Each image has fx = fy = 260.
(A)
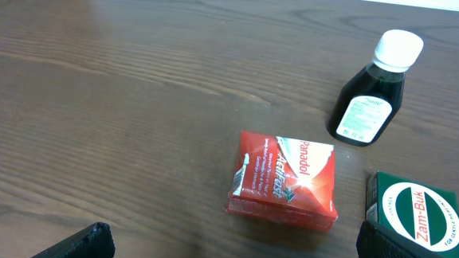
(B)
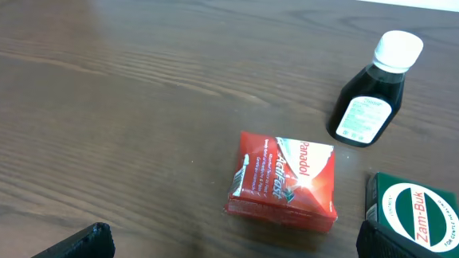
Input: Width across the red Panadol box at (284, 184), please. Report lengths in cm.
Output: 7.9 cm
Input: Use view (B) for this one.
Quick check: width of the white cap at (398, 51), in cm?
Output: 3.0 cm
